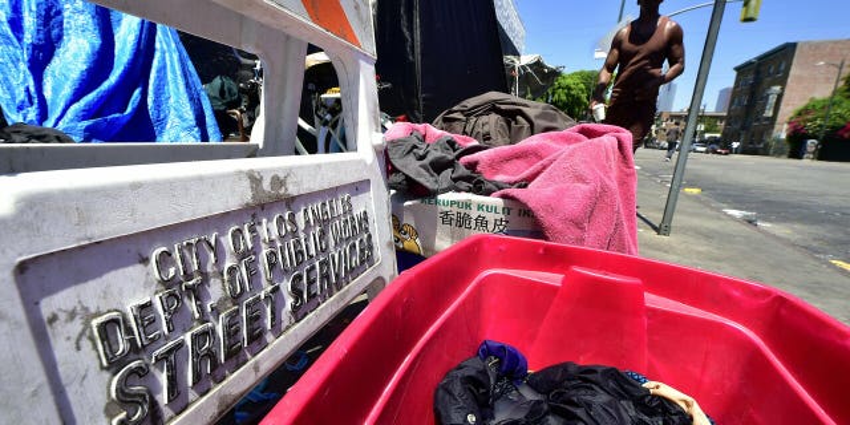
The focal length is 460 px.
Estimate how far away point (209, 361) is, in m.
0.611
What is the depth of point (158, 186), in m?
0.579
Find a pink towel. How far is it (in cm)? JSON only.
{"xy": [571, 183], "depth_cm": 103.9}
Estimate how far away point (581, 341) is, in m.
0.876
